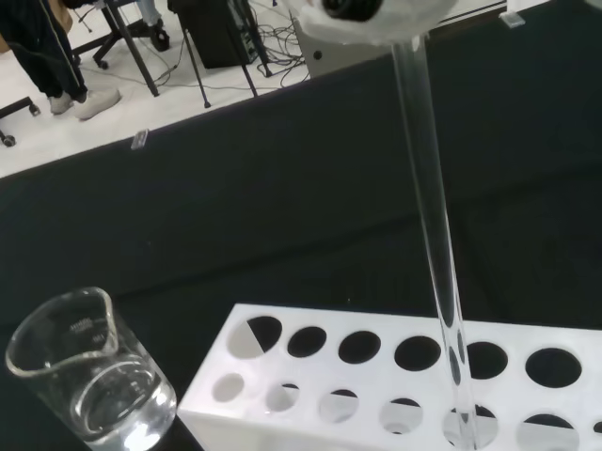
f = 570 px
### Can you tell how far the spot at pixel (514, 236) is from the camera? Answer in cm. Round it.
Roughly 43 cm.

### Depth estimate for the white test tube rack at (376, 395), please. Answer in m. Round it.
0.25 m or so.

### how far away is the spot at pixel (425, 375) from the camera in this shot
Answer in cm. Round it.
I'd say 25 cm.

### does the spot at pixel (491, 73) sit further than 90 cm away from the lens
No.

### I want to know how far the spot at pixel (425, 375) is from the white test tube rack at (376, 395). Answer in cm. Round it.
approx 2 cm

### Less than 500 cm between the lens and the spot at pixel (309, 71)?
Yes.

